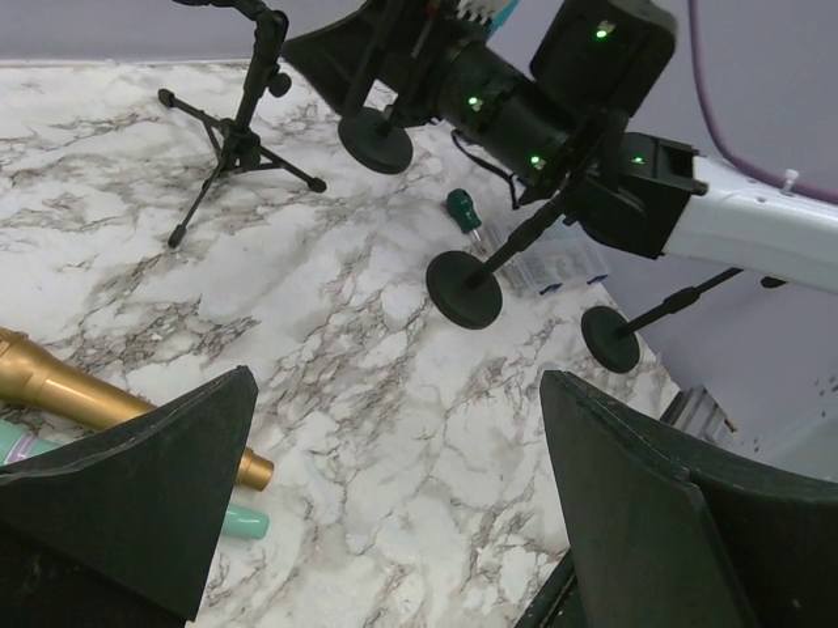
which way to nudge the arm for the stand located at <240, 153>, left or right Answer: Left.
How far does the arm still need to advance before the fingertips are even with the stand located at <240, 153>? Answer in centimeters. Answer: ~36.8 centimeters.
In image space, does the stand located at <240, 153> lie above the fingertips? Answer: Yes.
